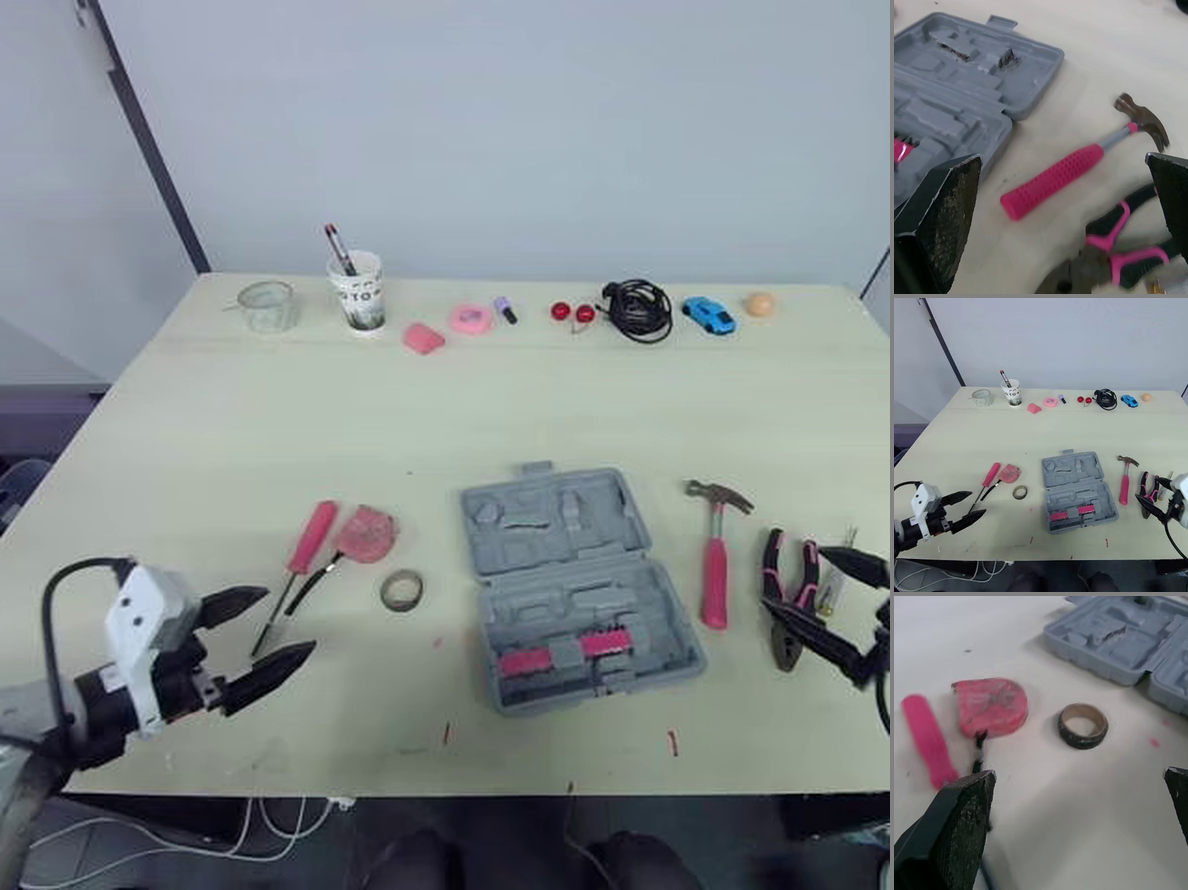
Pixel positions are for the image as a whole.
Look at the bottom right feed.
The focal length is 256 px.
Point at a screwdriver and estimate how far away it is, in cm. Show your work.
Position in the image: (928, 738)
Edges: (916, 746), (942, 735)
Span in pixels = √((942 - 916)² + (746 - 735)²) = 28 px
True span ≈ 1.9 cm
Depth = focal length · true span / span in pixels = 256 · 1.9 / 28 = 17.4 cm
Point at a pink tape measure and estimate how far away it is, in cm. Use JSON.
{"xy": [991, 706], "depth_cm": 20.3}
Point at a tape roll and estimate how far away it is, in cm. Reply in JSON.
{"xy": [1082, 725], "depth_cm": 21.2}
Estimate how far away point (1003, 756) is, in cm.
18.8
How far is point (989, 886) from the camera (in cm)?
13.3
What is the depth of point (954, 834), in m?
0.063
